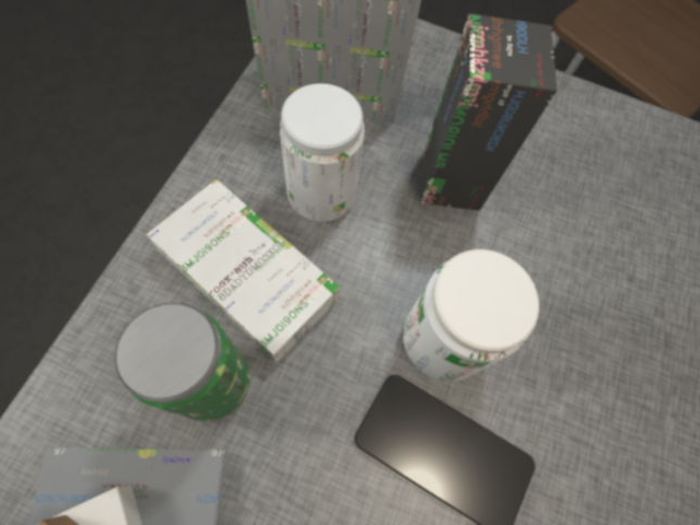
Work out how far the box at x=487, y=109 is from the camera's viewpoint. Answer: Roughly 387 millimetres
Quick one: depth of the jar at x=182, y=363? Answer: Roughly 312 millimetres
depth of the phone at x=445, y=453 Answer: Roughly 425 millimetres
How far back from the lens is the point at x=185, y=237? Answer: Roughly 461 millimetres
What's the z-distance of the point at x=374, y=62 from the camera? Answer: Roughly 495 millimetres
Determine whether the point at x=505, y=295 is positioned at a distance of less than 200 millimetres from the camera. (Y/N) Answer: N
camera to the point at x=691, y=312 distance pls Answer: Roughly 503 millimetres
